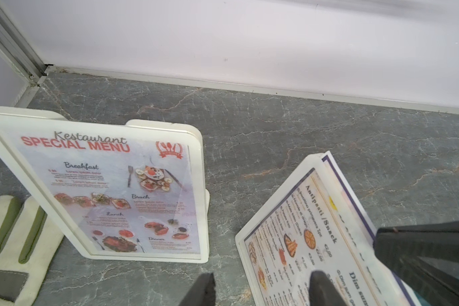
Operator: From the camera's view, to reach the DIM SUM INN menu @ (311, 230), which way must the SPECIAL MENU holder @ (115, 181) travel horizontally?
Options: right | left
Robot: right
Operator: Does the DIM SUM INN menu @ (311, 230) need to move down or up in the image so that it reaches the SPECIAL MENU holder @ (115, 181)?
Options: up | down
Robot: up
